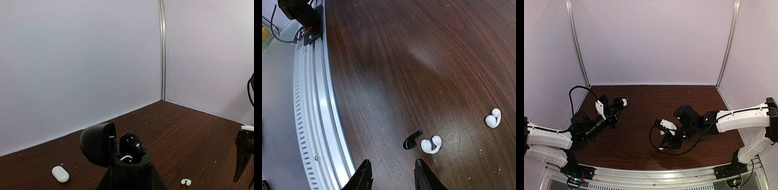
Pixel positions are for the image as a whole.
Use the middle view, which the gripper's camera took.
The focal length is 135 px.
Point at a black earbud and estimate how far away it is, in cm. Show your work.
Location: (412, 140)
Opposite edges: (403, 148), (422, 132)
Size in the image = √((422 − 403)² + (148 − 132)²) = 25 px
Actual size ≈ 3.4 cm
Distance from the camera = focal length × actual size / size in the image = 135 × 3.4 / 25 = 18.4 cm
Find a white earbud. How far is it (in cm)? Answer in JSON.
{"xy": [425, 146], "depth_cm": 16.6}
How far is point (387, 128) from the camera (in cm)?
19.4
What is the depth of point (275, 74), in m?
0.35
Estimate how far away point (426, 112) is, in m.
0.18
